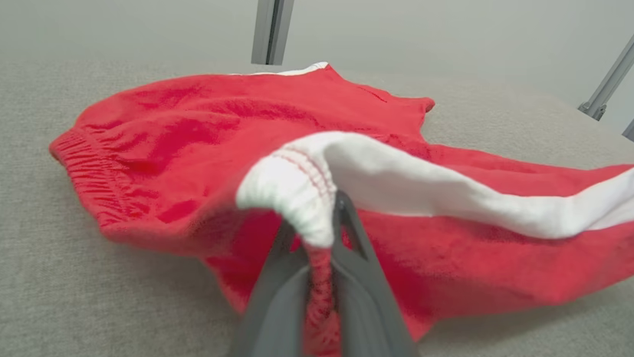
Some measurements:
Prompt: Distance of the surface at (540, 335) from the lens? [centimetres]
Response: approx. 20.4 cm

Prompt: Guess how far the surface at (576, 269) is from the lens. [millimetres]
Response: approx. 170 mm

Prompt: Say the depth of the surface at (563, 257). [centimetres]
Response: approx. 17.0 cm

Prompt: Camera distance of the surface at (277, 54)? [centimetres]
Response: approx. 72.5 cm

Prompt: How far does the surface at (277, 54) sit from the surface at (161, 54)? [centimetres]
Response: approx. 20.8 cm

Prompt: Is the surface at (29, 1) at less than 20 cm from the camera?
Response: no

